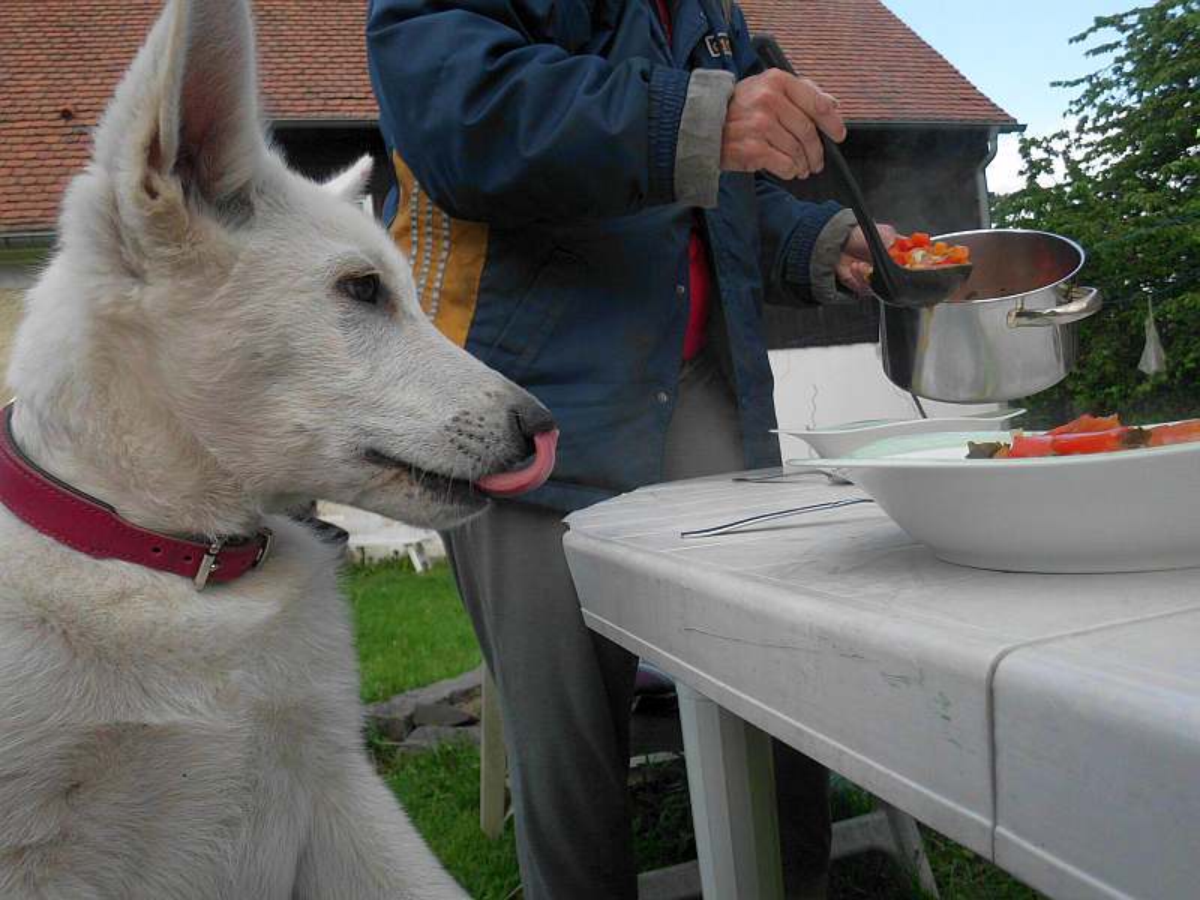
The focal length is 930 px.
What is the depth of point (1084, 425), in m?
0.734
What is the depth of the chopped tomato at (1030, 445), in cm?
64.7
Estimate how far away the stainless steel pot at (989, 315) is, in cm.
142.4
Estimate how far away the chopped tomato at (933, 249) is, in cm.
151.8
